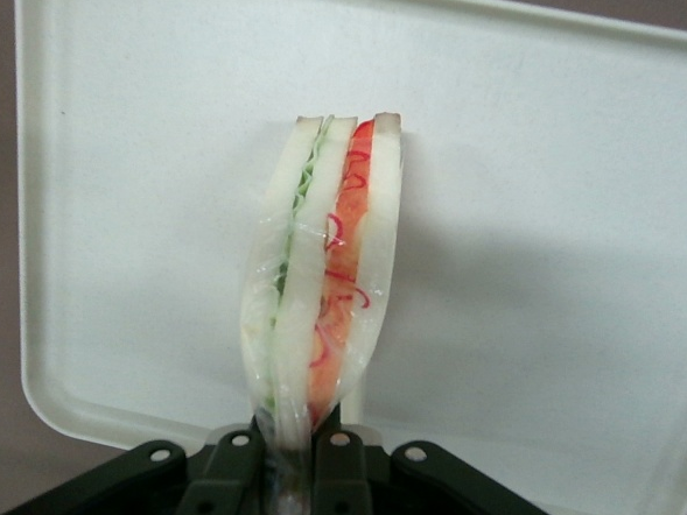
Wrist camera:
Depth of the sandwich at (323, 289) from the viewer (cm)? ~14 cm.
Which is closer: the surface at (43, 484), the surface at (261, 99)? The surface at (261, 99).
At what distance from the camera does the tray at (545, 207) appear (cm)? ~22 cm.
